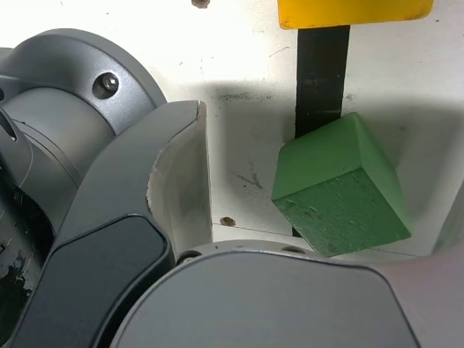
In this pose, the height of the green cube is 41 mm.
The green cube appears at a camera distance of 129 mm.
